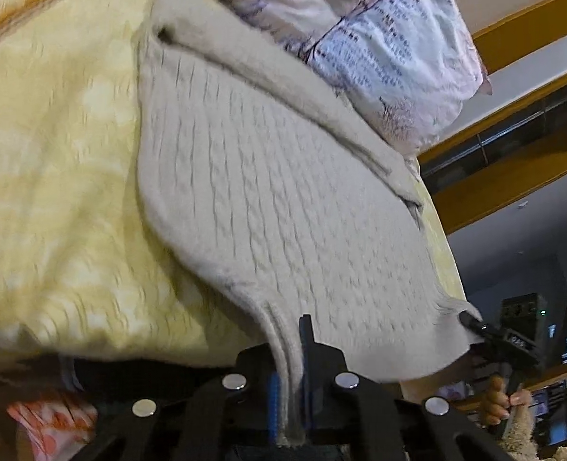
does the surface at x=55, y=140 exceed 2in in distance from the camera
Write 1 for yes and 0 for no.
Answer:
1
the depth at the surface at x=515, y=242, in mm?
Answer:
2275mm
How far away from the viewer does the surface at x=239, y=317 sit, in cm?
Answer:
13.6cm
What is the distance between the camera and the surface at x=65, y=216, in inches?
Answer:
3.8in
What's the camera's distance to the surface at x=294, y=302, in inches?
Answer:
6.4in
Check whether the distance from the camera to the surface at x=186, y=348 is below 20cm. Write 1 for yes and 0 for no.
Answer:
1
